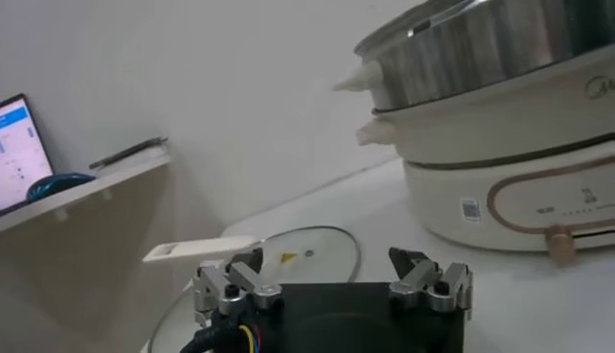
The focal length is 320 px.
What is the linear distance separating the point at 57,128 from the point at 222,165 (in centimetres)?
38.1

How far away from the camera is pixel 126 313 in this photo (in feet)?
2.728

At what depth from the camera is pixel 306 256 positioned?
401mm

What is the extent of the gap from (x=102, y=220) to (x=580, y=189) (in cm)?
88.9

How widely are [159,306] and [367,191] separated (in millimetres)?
638

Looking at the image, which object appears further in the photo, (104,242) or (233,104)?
(104,242)

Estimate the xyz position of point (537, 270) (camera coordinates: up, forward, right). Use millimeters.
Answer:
(-73, 253, 184)

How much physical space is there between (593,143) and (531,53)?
0.255ft

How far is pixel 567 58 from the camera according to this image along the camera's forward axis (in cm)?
20.0

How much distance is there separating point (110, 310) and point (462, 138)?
95.0 centimetres

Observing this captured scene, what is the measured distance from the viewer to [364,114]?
2.287ft

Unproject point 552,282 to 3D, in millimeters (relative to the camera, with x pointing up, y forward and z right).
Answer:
(-78, 237, 183)

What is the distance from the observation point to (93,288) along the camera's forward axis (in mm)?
811

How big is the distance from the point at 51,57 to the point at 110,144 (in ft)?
0.693

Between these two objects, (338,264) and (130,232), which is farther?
(130,232)

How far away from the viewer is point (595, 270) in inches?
9.09

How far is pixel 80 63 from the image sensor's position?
67.1 cm

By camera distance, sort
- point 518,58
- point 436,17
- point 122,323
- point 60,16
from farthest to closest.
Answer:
point 122,323, point 60,16, point 436,17, point 518,58

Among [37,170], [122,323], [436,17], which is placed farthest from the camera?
[122,323]

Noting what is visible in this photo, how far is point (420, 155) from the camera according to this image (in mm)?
305

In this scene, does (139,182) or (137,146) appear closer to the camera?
(137,146)

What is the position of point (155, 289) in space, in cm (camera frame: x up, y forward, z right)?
(-28.5, 81.3, -40.3)

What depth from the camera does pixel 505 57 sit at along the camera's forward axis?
0.215 meters
